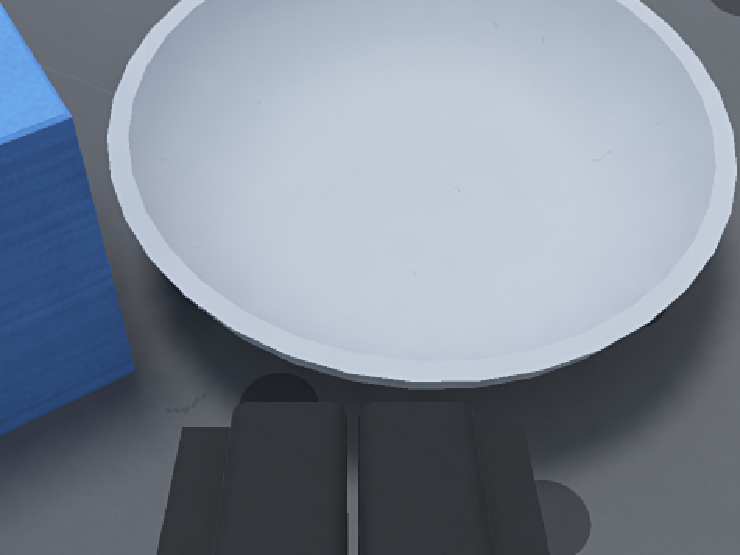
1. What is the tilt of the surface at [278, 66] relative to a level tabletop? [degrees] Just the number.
41
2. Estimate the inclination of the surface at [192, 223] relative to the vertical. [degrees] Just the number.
44
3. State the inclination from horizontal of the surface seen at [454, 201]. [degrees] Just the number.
0
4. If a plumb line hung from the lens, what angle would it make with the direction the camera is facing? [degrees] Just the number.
37
